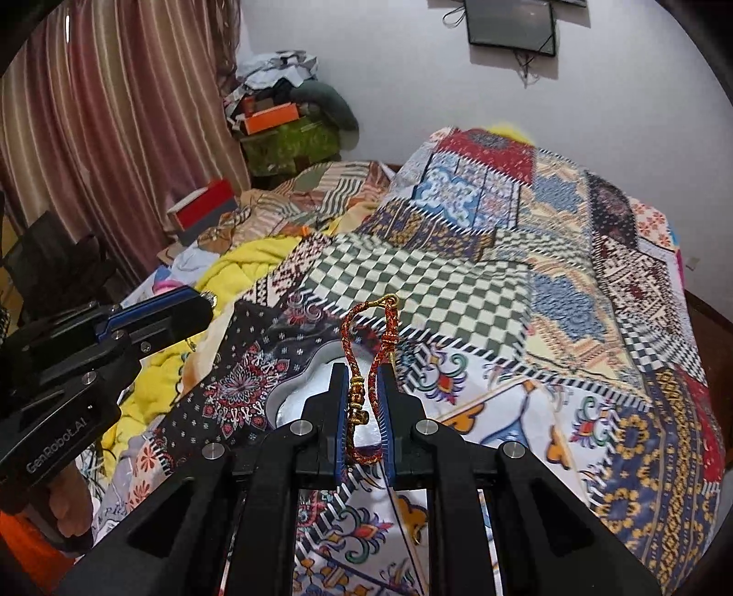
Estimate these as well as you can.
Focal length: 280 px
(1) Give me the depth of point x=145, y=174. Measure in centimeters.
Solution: 115.3
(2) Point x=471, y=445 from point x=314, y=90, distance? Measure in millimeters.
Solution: 1643
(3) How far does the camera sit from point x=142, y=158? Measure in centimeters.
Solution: 109.4
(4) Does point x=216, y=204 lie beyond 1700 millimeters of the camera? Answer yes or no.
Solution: no
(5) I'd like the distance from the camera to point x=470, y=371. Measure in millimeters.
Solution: 215
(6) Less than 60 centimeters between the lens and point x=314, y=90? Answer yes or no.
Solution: no
